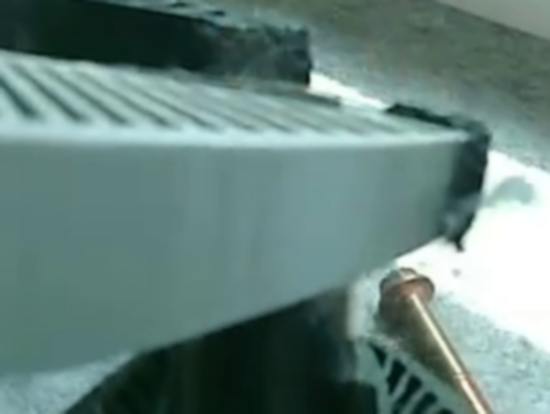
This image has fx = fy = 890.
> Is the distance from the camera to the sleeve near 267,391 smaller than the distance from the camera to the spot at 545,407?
yes
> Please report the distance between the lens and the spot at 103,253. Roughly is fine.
~7 centimeters
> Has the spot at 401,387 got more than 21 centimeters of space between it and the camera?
no
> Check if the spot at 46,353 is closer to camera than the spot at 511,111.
yes
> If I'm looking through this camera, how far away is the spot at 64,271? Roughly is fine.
~6 centimeters
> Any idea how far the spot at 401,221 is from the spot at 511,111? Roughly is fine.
~36 centimeters
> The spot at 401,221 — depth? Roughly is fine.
~9 centimeters
